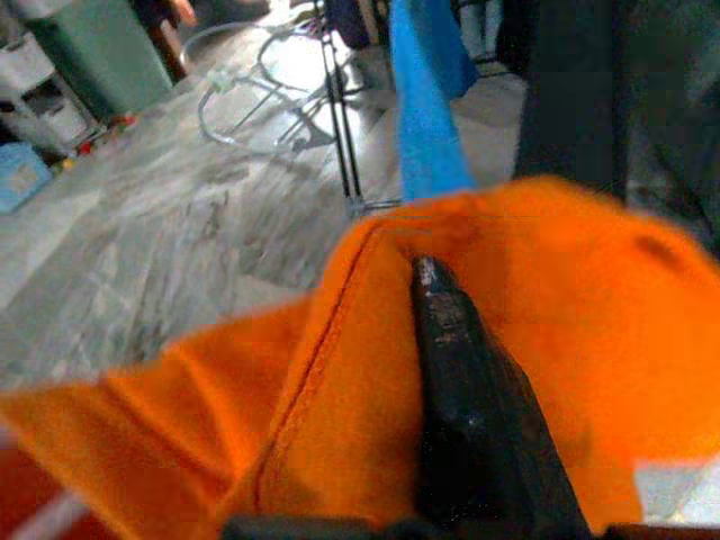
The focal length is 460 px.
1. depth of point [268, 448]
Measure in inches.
Looks like 2.4 in.
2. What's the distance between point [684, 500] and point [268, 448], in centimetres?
Straight line: 92.2 cm.
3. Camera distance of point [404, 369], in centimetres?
About 6.6 cm.
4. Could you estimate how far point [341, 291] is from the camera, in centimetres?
I'd say 7.3 cm.
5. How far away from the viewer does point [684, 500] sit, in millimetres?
Somewhere near 728 mm.
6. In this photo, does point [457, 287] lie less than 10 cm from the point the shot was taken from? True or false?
True.
